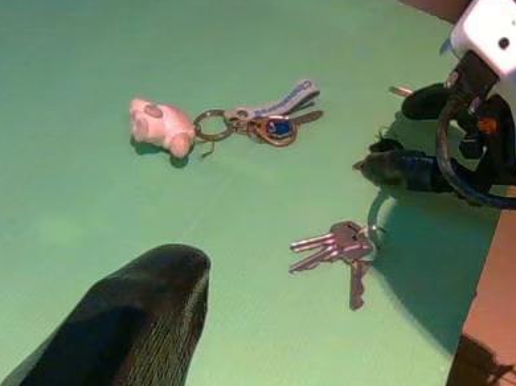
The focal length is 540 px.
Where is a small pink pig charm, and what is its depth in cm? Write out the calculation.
Pixel: (160, 123)
Edge pixels: (129, 115), (194, 139)
Apparent size = √((194 − 129)² + (139 − 115)²) = 69 px
Physical size ≈ 4.2 cm
Depth = focal length × physical size / apparent size = 540 × 4.2 / 69 = 32.9 cm
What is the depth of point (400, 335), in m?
0.298
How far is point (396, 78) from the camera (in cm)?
43.2
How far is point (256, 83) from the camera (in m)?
0.398
